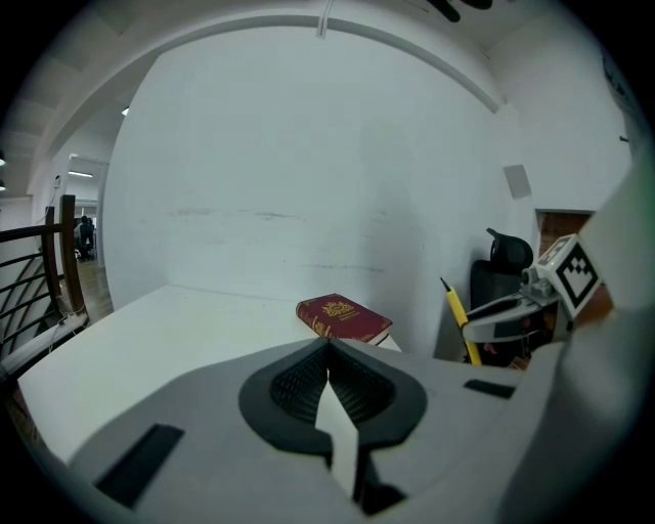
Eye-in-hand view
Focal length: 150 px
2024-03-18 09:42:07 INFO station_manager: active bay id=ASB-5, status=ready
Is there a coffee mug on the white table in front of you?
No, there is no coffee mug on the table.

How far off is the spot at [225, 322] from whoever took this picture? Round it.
~0.35 m

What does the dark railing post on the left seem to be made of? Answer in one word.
Wood

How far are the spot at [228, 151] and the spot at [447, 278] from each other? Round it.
~1.02 m

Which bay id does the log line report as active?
Bay ASB-5

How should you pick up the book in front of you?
Grip it firmly across its closed covers so that it doesn't fall open or slip.

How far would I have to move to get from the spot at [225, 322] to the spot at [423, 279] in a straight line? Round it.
~0.72 m

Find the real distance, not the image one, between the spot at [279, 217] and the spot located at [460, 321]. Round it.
~0.51 m

